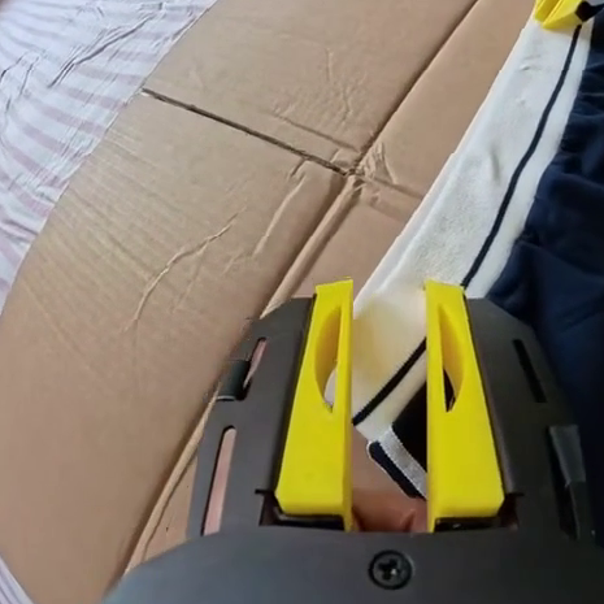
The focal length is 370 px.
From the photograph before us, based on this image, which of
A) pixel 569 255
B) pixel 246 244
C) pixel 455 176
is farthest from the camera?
pixel 246 244

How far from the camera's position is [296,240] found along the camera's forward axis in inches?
12.07

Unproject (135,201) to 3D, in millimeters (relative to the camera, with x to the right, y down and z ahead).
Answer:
(-183, -104, 373)

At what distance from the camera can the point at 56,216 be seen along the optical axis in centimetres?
41.6

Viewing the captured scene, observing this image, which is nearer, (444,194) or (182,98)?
(444,194)

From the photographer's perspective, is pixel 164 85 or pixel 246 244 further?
pixel 164 85

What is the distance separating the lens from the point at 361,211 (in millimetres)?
295

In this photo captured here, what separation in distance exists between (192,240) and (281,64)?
218mm

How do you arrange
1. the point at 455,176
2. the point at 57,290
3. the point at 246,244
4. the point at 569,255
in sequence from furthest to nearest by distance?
the point at 57,290 > the point at 246,244 > the point at 455,176 > the point at 569,255

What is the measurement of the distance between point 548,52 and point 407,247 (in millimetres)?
259

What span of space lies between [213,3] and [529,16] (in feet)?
1.451

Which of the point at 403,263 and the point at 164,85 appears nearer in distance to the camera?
the point at 403,263

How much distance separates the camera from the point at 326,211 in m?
0.304

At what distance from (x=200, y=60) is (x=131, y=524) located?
1.701 ft

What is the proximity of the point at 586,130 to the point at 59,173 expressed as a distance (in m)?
0.639

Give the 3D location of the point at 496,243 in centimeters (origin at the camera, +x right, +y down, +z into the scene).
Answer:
(14.0, -4.2, 23.7)

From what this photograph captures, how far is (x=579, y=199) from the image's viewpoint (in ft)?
0.702

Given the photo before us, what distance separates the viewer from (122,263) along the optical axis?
36.0 cm

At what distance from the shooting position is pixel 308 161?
1.051ft

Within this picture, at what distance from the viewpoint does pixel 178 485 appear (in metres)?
0.297

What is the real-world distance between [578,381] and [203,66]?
0.511m

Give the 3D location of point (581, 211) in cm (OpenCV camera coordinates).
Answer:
(20.6, -6.8, 21.4)

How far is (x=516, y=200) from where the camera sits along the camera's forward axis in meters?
0.236
